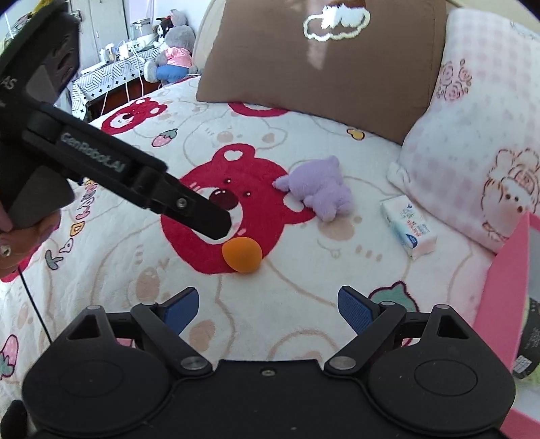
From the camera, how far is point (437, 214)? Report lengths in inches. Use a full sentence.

Along the camera's viewing axis, point (437, 214) is 11.3 inches out.

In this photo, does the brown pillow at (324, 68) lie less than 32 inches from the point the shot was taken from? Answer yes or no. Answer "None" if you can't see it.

Yes

